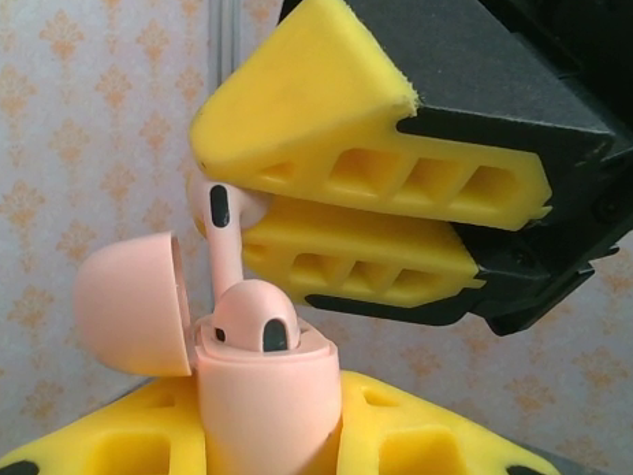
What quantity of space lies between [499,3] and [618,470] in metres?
0.75

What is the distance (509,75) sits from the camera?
9.2 cm

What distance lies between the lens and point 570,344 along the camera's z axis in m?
0.69

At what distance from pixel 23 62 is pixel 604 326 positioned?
0.72 m

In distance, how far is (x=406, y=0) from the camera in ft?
0.33

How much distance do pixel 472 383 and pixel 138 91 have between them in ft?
1.97

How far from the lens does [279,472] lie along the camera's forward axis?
0.218 feet

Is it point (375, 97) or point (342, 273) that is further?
point (342, 273)

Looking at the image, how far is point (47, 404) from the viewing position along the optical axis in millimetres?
651

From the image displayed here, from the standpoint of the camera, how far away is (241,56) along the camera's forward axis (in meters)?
0.80

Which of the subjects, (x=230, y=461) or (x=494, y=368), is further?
(x=494, y=368)

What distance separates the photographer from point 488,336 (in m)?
0.74

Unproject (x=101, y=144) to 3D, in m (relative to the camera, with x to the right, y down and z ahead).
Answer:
(-0.270, -0.117, 0.647)

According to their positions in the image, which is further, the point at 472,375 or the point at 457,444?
the point at 472,375

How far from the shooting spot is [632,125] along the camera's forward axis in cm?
10.9

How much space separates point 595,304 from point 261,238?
2.165 ft

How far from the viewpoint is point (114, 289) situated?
0.07 m

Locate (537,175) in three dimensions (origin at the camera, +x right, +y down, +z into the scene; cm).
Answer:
(3.8, -1.1, 9.5)

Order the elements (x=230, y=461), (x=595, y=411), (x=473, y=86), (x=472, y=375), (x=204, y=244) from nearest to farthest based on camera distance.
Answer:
(x=230, y=461) → (x=473, y=86) → (x=595, y=411) → (x=472, y=375) → (x=204, y=244)

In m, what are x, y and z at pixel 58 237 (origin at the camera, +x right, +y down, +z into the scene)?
(-0.309, 0.000, 0.617)

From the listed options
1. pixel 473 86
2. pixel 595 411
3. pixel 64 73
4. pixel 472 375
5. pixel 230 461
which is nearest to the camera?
pixel 230 461

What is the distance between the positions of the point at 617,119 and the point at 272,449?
8.4cm
